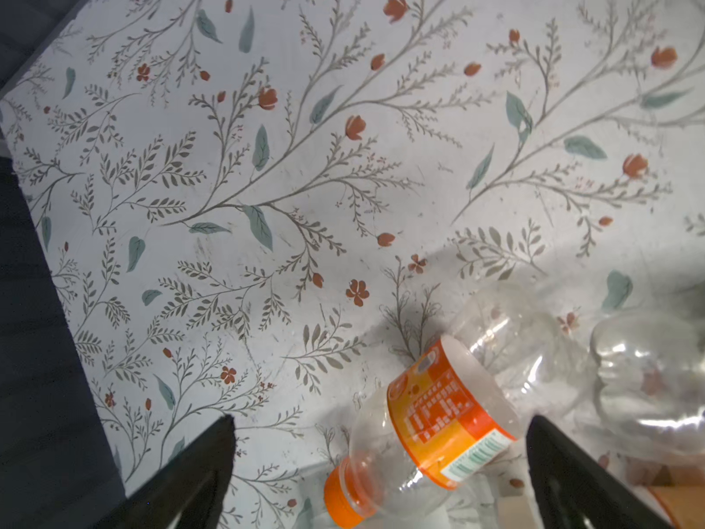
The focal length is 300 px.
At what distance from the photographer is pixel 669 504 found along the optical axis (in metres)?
0.12

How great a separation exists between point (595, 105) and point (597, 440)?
0.18m

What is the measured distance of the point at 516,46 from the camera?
167mm

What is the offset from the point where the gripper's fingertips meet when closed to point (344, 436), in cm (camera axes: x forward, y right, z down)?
(12.0, -1.3, 6.4)

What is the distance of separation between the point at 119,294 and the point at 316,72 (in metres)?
0.25

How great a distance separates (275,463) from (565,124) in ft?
0.96

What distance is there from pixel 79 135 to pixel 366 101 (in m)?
0.28

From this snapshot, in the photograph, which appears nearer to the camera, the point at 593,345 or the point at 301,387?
the point at 593,345

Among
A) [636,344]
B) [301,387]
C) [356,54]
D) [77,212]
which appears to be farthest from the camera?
[77,212]

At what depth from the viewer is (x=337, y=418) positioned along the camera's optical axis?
8.47 inches

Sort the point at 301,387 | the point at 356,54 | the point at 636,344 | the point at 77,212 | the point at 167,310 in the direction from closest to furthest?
the point at 636,344
the point at 356,54
the point at 301,387
the point at 167,310
the point at 77,212

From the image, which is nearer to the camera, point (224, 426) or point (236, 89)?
point (224, 426)

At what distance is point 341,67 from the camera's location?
206 millimetres

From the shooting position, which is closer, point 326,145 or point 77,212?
point 326,145

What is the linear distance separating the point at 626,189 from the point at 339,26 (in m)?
0.20

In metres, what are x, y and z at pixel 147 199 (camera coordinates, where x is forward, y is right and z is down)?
(0.273, -0.174, -0.052)

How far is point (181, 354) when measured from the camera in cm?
26.4

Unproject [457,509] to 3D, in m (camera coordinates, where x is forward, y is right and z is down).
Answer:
(0.187, 0.069, 0.149)

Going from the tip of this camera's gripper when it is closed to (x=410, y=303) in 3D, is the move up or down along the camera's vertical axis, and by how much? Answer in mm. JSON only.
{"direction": "up", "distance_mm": 27}

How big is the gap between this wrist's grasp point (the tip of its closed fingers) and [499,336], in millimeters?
115

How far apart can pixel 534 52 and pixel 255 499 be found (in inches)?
13.79

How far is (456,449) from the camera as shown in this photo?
0.13 metres

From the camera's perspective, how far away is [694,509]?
0.377ft

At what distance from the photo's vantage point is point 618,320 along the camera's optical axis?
0.495 ft

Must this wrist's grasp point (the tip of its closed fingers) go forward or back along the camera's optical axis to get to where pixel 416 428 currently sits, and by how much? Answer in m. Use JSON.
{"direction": "forward", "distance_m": 0.045}

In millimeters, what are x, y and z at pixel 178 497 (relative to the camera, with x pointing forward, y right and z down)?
(74, -41, 51)

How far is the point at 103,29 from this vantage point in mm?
285
